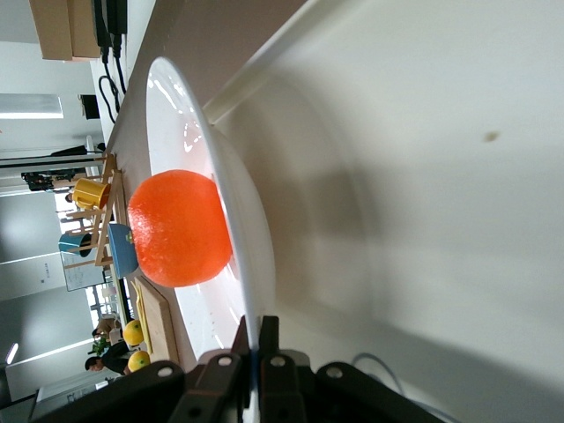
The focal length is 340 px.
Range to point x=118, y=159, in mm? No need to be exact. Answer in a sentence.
It's 863 mm away.
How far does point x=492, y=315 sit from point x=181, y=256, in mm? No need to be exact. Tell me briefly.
144 mm
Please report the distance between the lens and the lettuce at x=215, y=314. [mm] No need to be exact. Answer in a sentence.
I don't see the lettuce anywhere in the frame.
